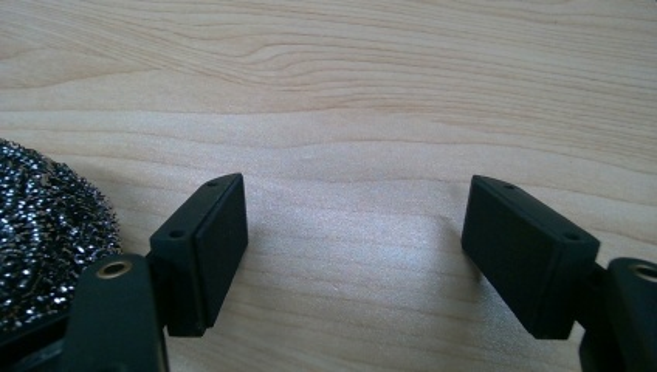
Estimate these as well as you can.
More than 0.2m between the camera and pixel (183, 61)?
no
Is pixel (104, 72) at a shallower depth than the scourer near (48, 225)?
no
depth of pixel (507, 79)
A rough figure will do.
0.14m
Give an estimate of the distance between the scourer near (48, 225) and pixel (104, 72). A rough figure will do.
0.09m
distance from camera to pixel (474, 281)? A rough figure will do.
0.10m
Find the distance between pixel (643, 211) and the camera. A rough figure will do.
0.12m
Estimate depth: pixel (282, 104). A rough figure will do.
0.13m
